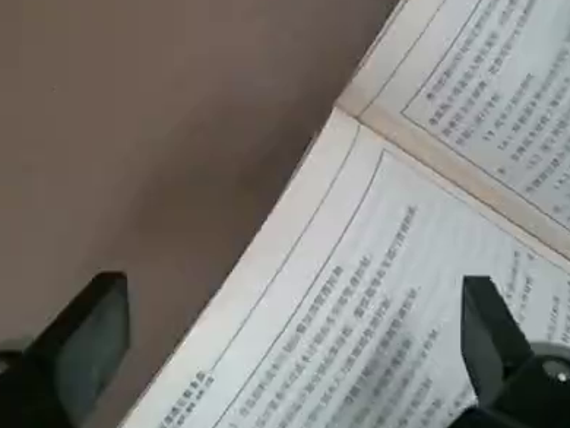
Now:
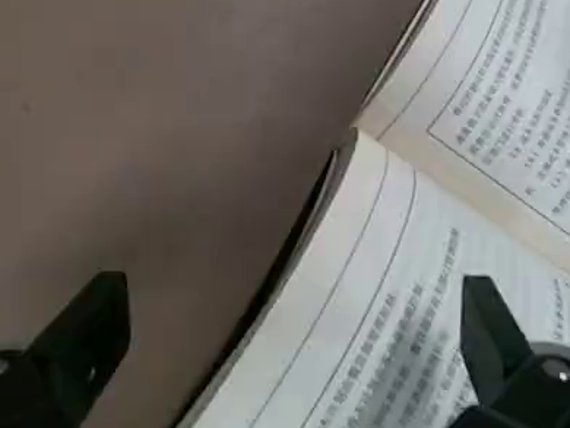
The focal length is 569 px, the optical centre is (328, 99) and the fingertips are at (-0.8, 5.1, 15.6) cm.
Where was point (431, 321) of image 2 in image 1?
[376, 290]
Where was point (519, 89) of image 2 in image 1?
[498, 73]
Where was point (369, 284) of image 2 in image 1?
[317, 259]
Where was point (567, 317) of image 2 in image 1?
[519, 289]
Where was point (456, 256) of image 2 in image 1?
[409, 233]
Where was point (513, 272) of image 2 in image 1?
[469, 246]
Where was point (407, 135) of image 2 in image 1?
[382, 115]
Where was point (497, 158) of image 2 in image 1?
[469, 140]
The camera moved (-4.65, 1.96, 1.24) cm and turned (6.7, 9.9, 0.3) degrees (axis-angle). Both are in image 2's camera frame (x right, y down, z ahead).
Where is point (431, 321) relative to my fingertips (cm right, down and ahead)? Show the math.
Match in image 1: (376, 290)
Lens distortion: small
With the camera's turn undone = (376, 290) rotated by (-6.7, -9.9, -0.3) degrees = (278, 368)
Parallax in x = 278 - 431 = -153 px
Pixels from centre = 278 - 328 = -50 px
Depth = (focal length * move right - pixels from centre * move ahead) / parallax = (569 * (-4.65) - (-50) * 1.24) / (-153) = (-2645.85 - (-62)) / (-153) = -2583.85 / (-153) = 16.9 cm
Right of the camera = (x - centre x) * depth / focal length = (431 - 328) * 16.9 / 569 = 3.1 cm
Down from the camera = (y - centre y) * depth / focal length = (321 - 99) * 16.9 / 569 = 6.6 cm
From the fingertips = (right, down, depth) - fingertips = (3.1, 6.6, 16.9) - (-0.8, 5.1, 15.6) = (3.9, 1.5, 1.3) cm
Would the fingertips close on that exact spot? maybe
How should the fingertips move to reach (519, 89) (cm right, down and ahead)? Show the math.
Match in image 1: (498, 73)
Lens distortion: small
With the camera's turn undone = (498, 73) rotated by (-6.7, -9.9, -0.3) degrees = (395, 139)
Parallax in x = 395 - 519 = -124 px
Pixels from centre = 395 - 328 = 67 px
Depth = (focal length * move right - pixels from centre * move ahead) / parallax = (569 * (-4.65) - 67 * 1.24) / (-124) = (-2645.85 - 83.08) / (-124) = -2728.93 / (-124) = 22.0 cm
Right of the camera = (x - centre x) * depth / focal length = (519 - 328) * 22.0 / 569 = 7.4 cm
Down from the camera = (y - centre y) * depth / focal length = (89 - 99) * 22.0 / 569 = -0.4 cm
From the fingertips = (right, down, depth) - fingertips = (7.4, -0.4, 22.0) - (-0.8, 5.1, 15.6) = (8.2, -5.5, 6.4) cm
Would the fingertips close on that exact spot? no
